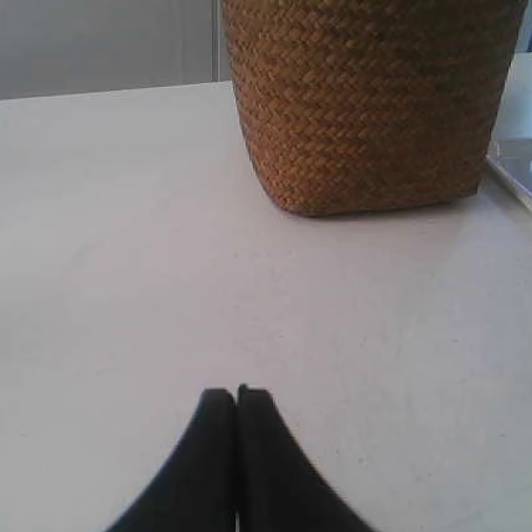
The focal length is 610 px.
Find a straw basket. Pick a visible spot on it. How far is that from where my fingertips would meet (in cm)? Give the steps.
Where the fingertips would meet: pixel (235, 432), depth ≈ 12.0 cm
Straw basket: pixel (366, 101), depth ≈ 39.6 cm
Ahead = object depth - fingertip depth = 39.6 - 12.0 = 27.6 cm
Right of the fingertips ≈ 8.8 cm
Down from the fingertips ≈ -14.1 cm
Total distance = √(ahead² + right² + down²) = √(27.6² + 8.8² + (-14.1)²) = 32.2 cm
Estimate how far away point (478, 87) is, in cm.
40.3
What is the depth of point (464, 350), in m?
0.353
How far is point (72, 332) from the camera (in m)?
0.365
